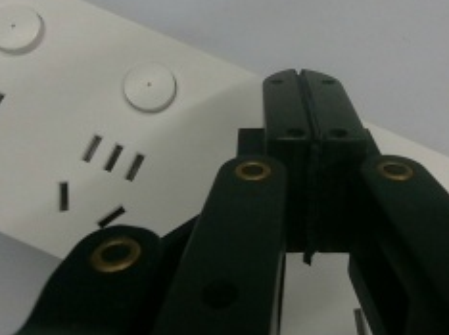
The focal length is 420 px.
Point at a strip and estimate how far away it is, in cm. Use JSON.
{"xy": [35, 133], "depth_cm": 11.4}
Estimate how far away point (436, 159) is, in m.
0.127
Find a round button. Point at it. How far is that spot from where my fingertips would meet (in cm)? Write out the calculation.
Where the fingertips would meet: at (287, 106), depth ≈ 10.8 cm
Round button: at (150, 87), depth ≈ 12.0 cm
Forward = object depth - fingertip depth = 12.0 - 10.8 = 1.2 cm
Right of the fingertips ≈ -3.9 cm
Down from the fingertips ≈ -0.6 cm
Distance = sqrt(forward^2 + right^2 + down^2) = sqrt(1.2^2 + (-3.9)^2 + (-0.6)^2) = 4.1 cm
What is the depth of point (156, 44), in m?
0.126
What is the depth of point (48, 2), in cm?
12.6
